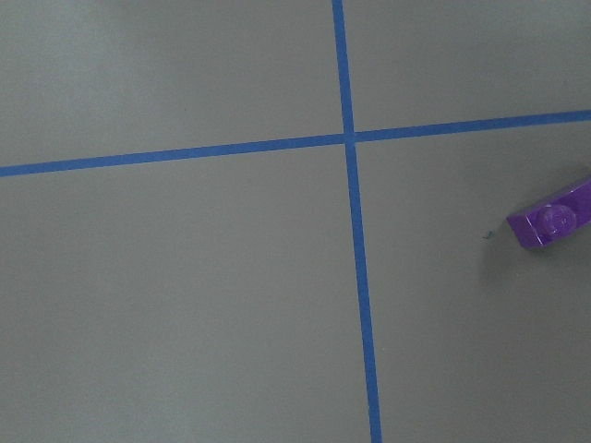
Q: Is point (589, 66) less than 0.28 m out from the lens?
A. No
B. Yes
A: A. No
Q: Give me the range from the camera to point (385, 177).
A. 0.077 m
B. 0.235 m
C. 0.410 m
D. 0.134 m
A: C. 0.410 m
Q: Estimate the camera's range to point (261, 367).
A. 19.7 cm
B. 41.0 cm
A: B. 41.0 cm
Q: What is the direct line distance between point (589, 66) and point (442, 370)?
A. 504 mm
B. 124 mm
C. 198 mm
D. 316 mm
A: D. 316 mm
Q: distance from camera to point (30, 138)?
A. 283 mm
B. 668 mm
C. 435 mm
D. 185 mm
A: C. 435 mm
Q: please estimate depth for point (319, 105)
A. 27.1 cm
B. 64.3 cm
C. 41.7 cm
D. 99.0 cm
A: C. 41.7 cm
